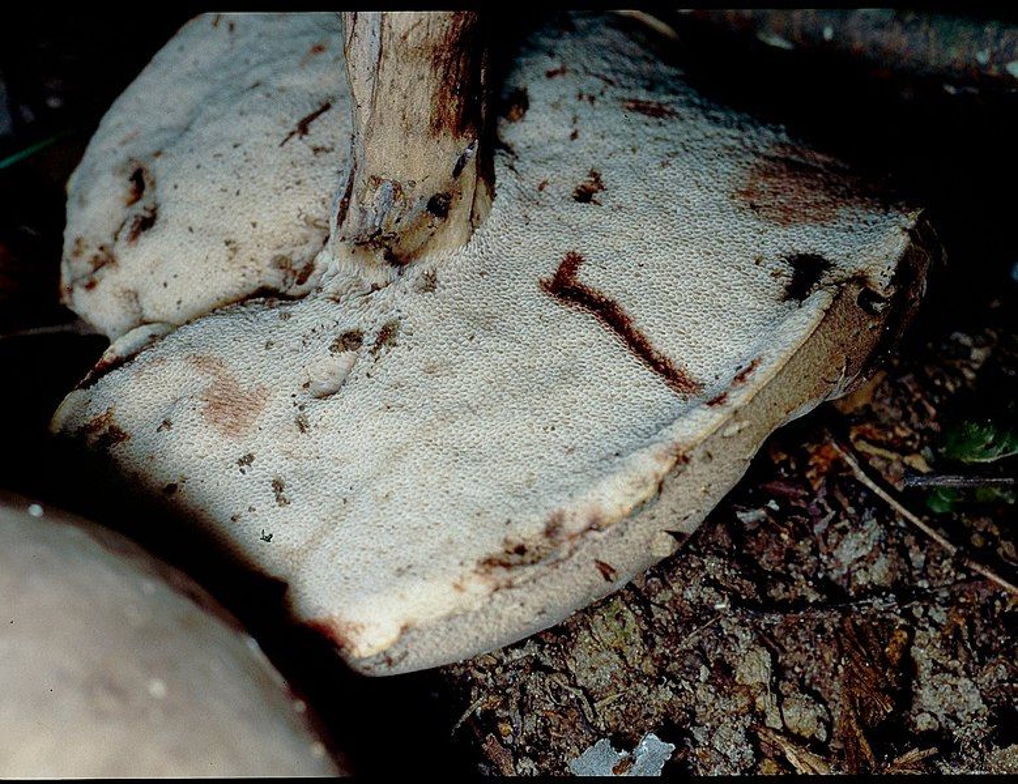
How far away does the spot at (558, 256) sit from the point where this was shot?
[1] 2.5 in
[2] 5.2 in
2
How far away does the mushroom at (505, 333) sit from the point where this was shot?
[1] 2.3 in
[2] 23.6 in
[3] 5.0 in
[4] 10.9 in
3
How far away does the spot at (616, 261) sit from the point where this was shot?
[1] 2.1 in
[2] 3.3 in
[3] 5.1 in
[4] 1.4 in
3
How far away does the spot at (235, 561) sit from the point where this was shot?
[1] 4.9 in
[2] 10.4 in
1
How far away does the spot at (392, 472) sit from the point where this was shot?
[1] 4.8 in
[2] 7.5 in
1
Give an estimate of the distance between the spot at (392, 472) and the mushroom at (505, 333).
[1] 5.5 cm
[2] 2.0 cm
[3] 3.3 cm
2
